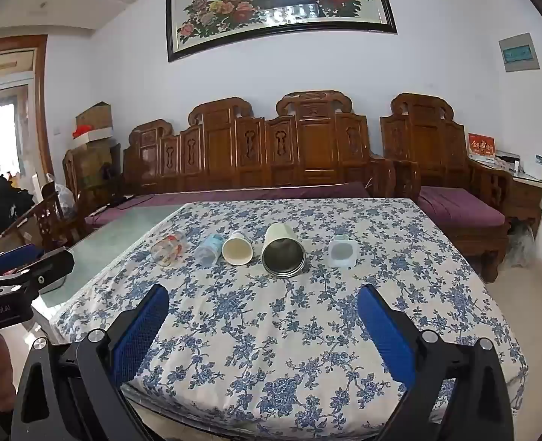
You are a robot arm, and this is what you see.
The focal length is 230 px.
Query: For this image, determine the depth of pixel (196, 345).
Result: about 32.6 cm
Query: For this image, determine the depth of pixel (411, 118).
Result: about 127.3 cm
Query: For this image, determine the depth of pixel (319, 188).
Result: about 141.7 cm
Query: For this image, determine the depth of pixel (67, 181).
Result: about 151.6 cm
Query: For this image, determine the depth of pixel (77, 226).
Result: about 146.9 cm
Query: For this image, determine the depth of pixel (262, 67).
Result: about 142.0 cm
